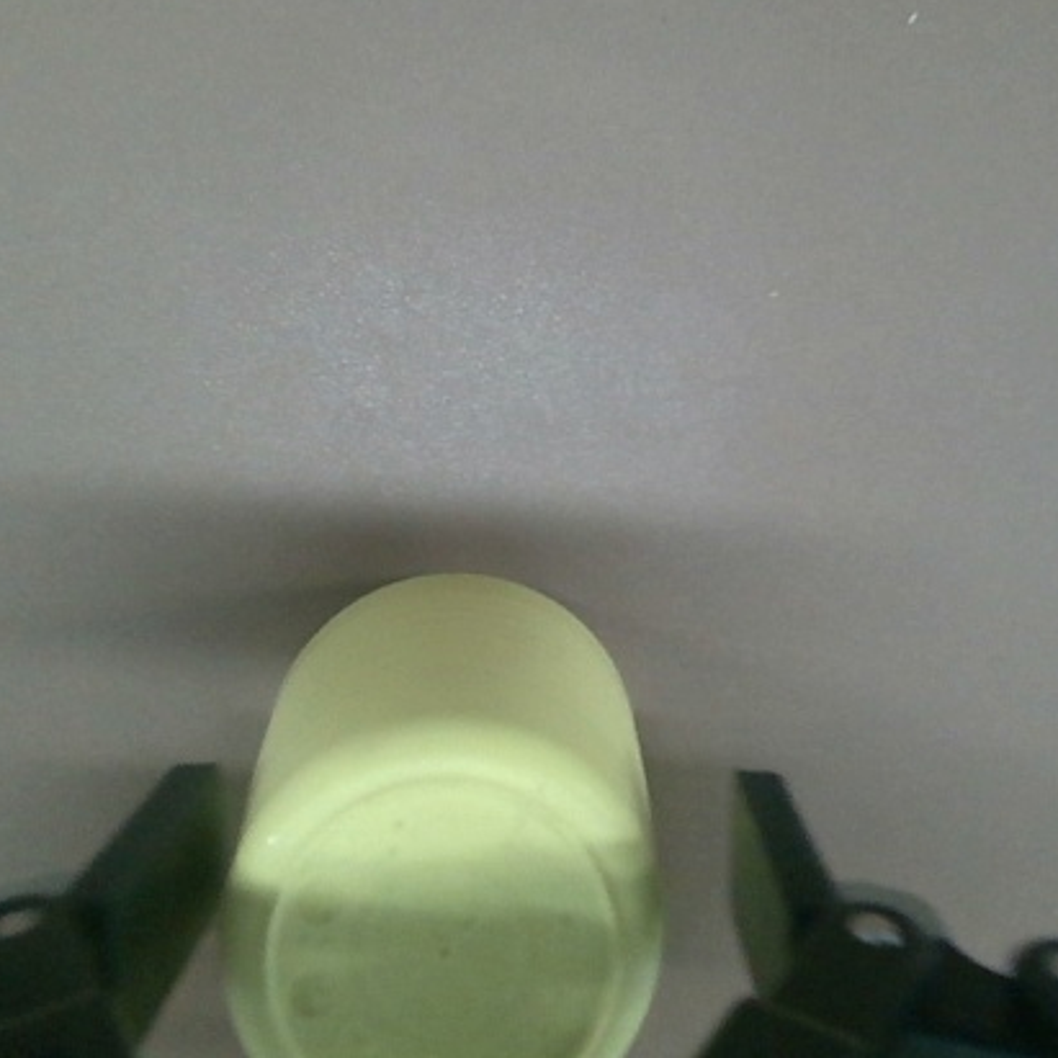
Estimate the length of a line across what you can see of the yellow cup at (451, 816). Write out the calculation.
Real size ~ 5.1 cm
Endpoints: (248, 816), (647, 816)
Size in the image = 647 - 248 = 399 px
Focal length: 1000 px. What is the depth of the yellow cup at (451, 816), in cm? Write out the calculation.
Distance = focal length * real size / size in the image = 1000 * 5.1 / 399 = 12.8 cm
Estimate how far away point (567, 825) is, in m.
0.124
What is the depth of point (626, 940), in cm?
12.6
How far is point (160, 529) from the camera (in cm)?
20.1
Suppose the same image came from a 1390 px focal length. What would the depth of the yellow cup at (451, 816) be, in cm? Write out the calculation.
Distance = focal length * real size / size in the image = 1390 * 5.1 / 399 = 17.8 cm
